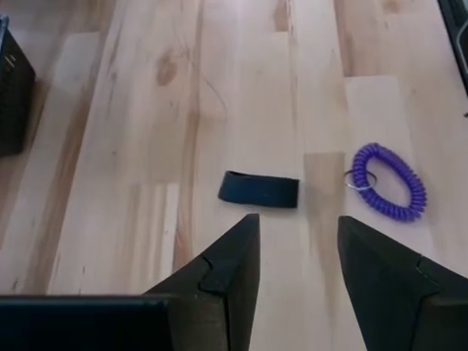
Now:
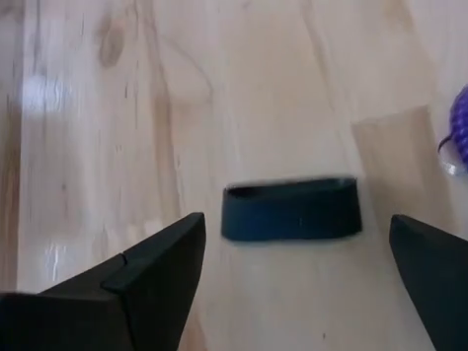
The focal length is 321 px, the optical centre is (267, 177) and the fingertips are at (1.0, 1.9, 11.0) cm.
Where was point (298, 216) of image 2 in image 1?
[265, 191]
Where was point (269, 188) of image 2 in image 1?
[252, 175]
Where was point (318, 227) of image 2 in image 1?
[274, 199]
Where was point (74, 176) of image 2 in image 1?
[124, 148]
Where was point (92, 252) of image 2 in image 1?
[128, 196]
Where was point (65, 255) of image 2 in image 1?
[108, 196]
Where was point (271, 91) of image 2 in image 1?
[262, 124]
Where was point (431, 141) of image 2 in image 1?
[342, 170]
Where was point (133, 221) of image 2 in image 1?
[161, 181]
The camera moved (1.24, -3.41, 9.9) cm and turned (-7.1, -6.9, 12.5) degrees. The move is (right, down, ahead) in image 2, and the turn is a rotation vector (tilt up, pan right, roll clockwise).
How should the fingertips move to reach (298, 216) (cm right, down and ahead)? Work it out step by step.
Match in image 1: (265, 191)
Lens distortion: small
Without the rotation = (265, 191) rotated by (7.1, 6.9, -12.5) degrees = (302, 147)
Parallax in y = 147 - 216 = -69 px
Pixels from centre = 147 - 177 = -30 px
Depth = (focal length * move down - pixels from centre * move ahead) / parallax = (321 * (-3.41) - (-30) * 9.9) / (-69) = (-1094.61 - (-297)) / (-69) = -797.61 / (-69) = 11.6 cm
Right of the camera = (x - centre x) * depth / focal length = (298 - 267) * 11.6 / 321 = 1.1 cm
Down from the camera = (y - centre y) * depth / focal length = (216 - 177) * 11.6 / 321 = 1.4 cm
Offset = (right, down, depth) - fingertips = (1.1, 1.4, 11.6) - (1.0, 1.9, 11.0) = (0.1, -0.5, 0.6) cm
Would the fingertips close on that exact spot? maybe
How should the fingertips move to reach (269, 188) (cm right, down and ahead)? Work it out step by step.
Match in image 1: (252, 175)
Lens distortion: small
Without the rotation = (252, 175) rotated by (7.1, 6.9, -12.5) degrees = (286, 134)
Parallax in y = 134 - 188 = -54 px
Pixels from centre = 134 - 177 = -43 px
Depth = (focal length * move down - pixels from centre * move ahead) / parallax = (321 * (-3.41) - (-43) * 9.9) / (-54) = (-1094.61 - (-425.7)) / (-54) = -668.91 / (-54) = 12.4 cm
Right of the camera = (x - centre x) * depth / focal length = (269 - 267) * 12.4 / 321 = 0.1 cm
Down from the camera = (y - centre y) * depth / focal length = (188 - 177) * 12.4 / 321 = 0.4 cm
Offset = (right, down, depth) - fingertips = (0.1, 0.4, 12.4) - (1.0, 1.9, 11.0) = (-0.9, -1.5, 1.4) cm
Would the fingertips close on that exact spot? no
